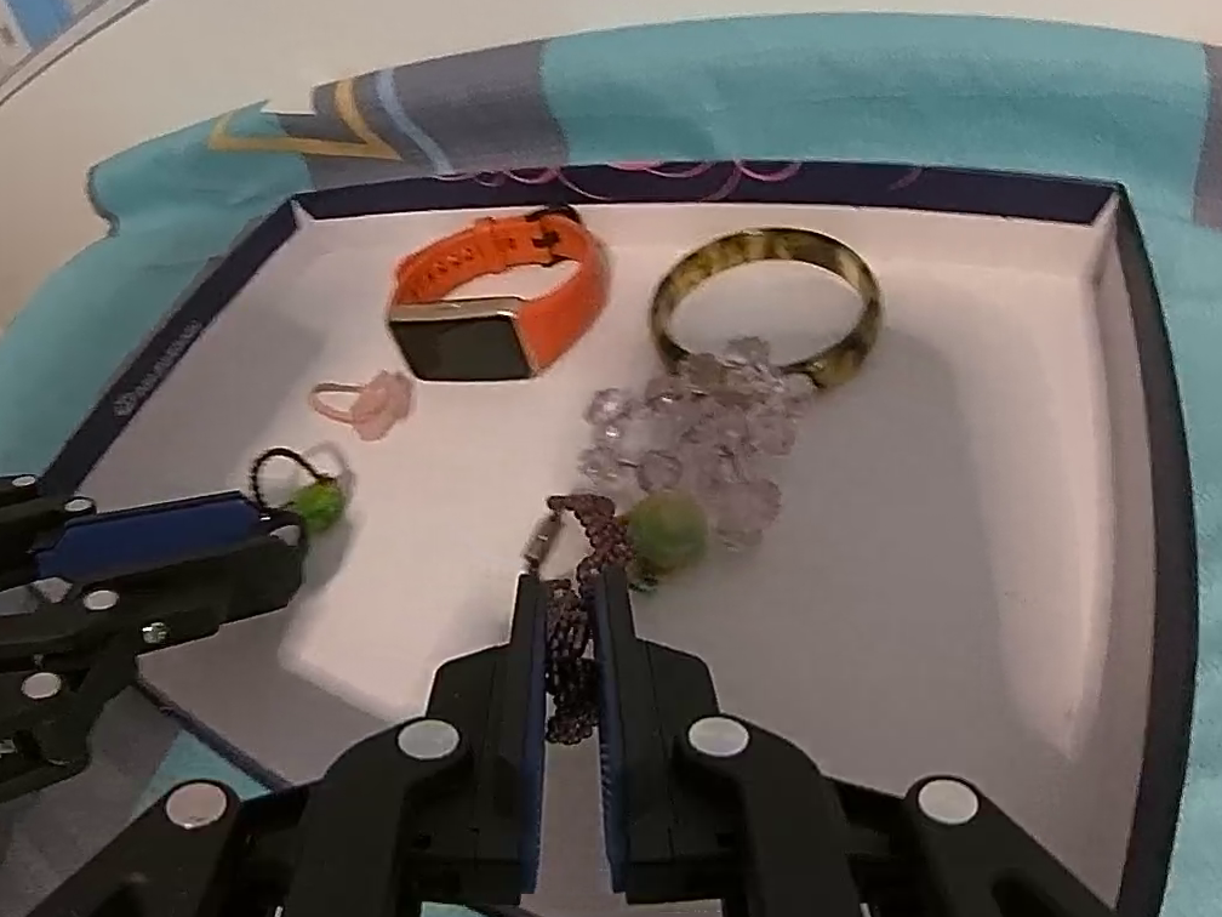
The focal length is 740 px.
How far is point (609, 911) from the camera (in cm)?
10.8
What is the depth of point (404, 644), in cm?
16.0
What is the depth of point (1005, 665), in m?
0.11
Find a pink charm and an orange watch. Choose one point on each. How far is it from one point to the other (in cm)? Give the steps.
Pink charm: at (380, 403), depth ≈ 20.7 cm
Orange watch: at (447, 337), depth ≈ 20.1 cm
Offset across the image ≈ 2.7 cm
Depth offset = 20.7 - 20.1 = 0.6 cm
Straight-line distance = sqrt(offset across the image^2 + depth offset^2) = sqrt(2.7^2 + 0.6^2) = 2.8 cm
